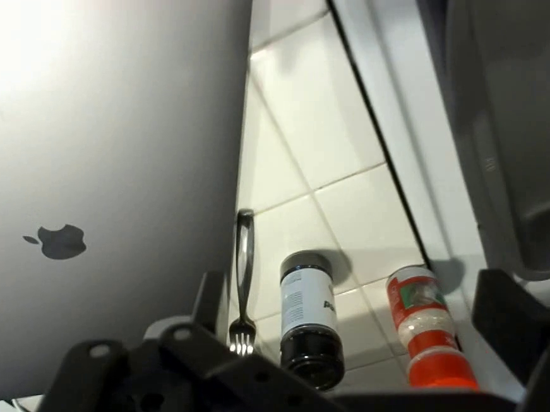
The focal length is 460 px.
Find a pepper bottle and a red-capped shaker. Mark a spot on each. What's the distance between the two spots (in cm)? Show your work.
Pepper bottle: at (308, 303), depth ≈ 35.3 cm
Red-capped shaker: at (428, 328), depth ≈ 35.3 cm
Difference across the image ≈ 9.3 cm
Depth difference = 35.3 − 35.3 = 0.0 cm
Straight-line distance = √(difference across the image² + depth difference²) = √(9.3² + 0.0²) = 9.3 cm
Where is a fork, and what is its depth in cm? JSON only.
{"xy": [245, 265], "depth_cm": 39.5}
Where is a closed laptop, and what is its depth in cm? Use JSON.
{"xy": [130, 188], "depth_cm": 31.1}
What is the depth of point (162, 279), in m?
0.371
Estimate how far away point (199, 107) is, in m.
0.287
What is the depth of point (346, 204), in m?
0.361
